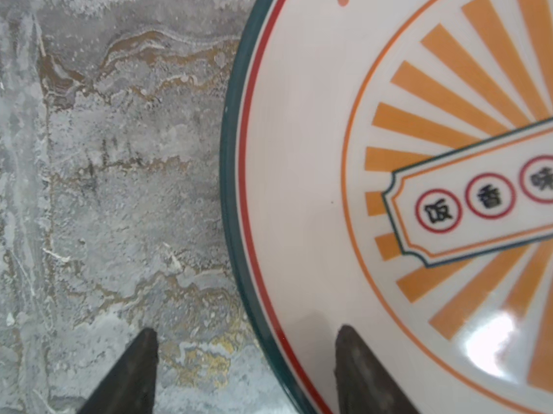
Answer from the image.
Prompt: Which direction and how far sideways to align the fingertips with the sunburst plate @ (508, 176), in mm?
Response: right: 77 millimeters

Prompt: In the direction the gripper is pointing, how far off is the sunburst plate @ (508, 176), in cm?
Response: ~2.3 centimeters

